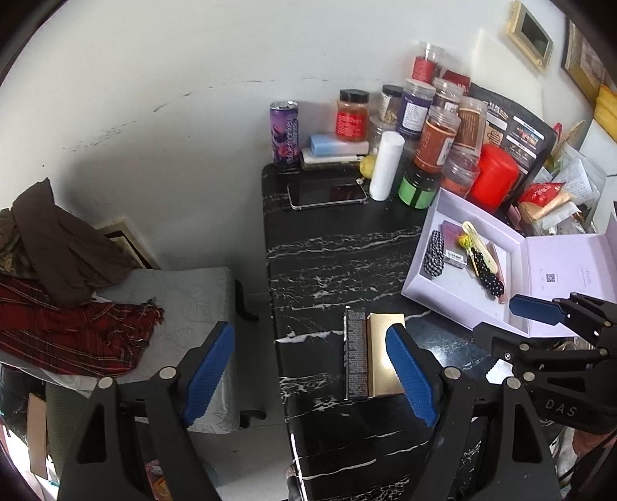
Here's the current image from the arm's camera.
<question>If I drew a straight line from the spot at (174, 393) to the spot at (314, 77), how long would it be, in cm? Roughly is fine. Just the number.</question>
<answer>50</answer>
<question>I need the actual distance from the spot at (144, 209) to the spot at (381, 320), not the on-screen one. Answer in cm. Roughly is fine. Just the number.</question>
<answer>64</answer>
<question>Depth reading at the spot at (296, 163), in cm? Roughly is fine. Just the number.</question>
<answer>48</answer>
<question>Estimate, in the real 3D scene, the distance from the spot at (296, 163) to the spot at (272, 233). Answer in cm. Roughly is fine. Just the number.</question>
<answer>19</answer>
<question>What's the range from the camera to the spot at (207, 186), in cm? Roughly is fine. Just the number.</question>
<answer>53</answer>
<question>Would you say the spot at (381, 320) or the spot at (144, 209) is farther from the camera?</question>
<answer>spot at (144, 209)</answer>
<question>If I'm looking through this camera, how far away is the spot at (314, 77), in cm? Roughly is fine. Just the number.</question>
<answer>36</answer>
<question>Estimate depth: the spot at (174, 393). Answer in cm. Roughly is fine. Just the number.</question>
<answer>7</answer>
